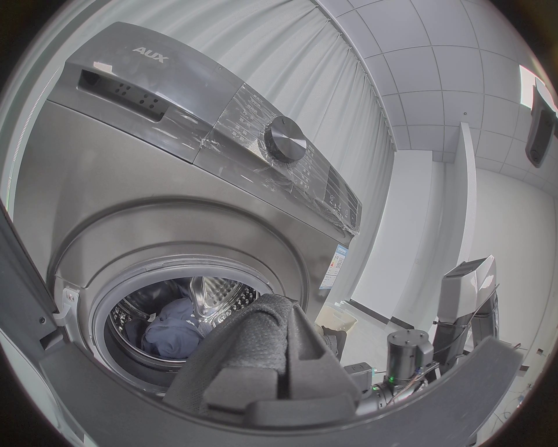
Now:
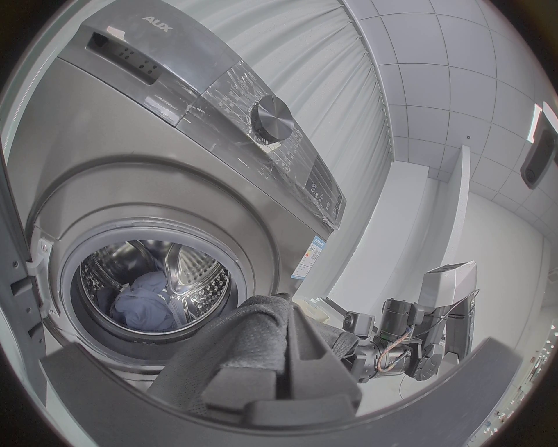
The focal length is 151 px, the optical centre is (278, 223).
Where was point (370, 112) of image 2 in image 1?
[365, 107]
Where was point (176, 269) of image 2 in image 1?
[201, 293]
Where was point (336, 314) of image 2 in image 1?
[363, 315]
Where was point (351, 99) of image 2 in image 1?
[344, 98]
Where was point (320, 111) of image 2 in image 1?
[317, 115]
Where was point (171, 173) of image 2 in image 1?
[195, 210]
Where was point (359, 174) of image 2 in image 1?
[365, 171]
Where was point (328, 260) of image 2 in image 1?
[347, 261]
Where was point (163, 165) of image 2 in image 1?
[186, 203]
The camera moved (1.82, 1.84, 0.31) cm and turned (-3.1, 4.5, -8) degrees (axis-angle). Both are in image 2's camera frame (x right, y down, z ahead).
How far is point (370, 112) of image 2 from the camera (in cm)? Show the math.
Same point in image 1: (365, 107)
Lens distortion: too large to triangulate
Depth by eye ≈ 128.1 cm
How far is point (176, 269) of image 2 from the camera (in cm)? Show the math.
Same point in image 1: (201, 293)
Lens distortion: too large to triangulate
Depth by eye ≈ 43.5 cm
